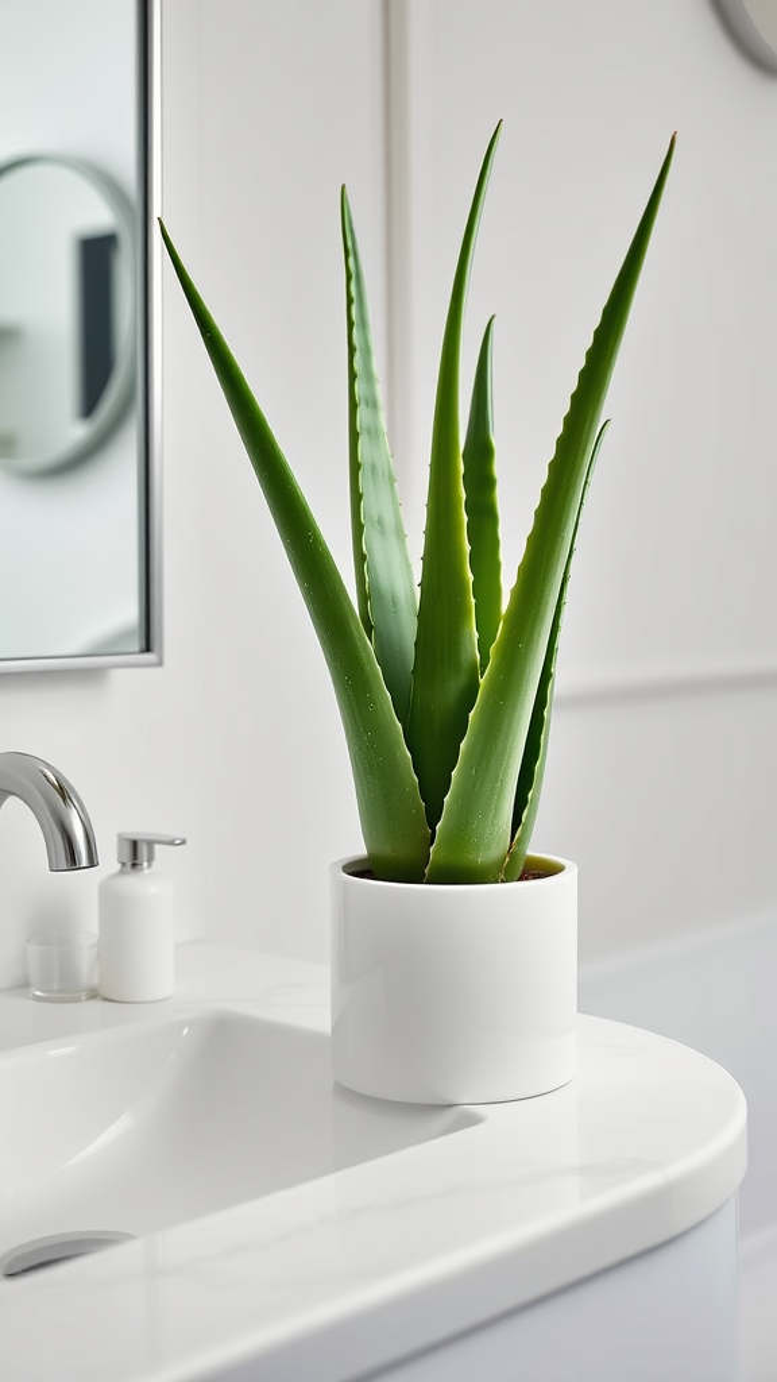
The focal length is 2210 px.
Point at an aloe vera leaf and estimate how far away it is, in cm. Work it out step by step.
Location: (532, 609)
Edges: (453, 879), (669, 145)
Size in pixels = sqrt((669 - 453)**2 + (879 - 145)**2) = 765 px
Actual size ~ 48.6 cm
Depth = focal length * actual size / size in pixels = 2210 * 48.6 / 765 = 140.4 cm
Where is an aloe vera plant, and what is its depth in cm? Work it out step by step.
Location: (455, 634)
Edges: (444, 877), (494, 136)
Size in pixels = sqrt((494 - 444)**2 + (877 - 136)**2) = 743 px
Actual size ~ 48.4 cm
Depth = focal length * actual size / size in pixels = 2210 * 48.4 / 743 = 144.0 cm
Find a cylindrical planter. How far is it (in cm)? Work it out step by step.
Location: (455, 985)
Edges: (333, 993), (573, 977)
Size in pixels = sqrt((573 - 333)**2 + (993 - 977)**2) = 241 px
Actual size ~ 15.3 cm
Depth = focal length * actual size / size in pixels = 2210 * 15.3 / 241 = 140.3 cm
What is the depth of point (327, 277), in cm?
193.9
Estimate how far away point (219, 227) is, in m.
1.840
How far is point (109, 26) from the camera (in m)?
1.706
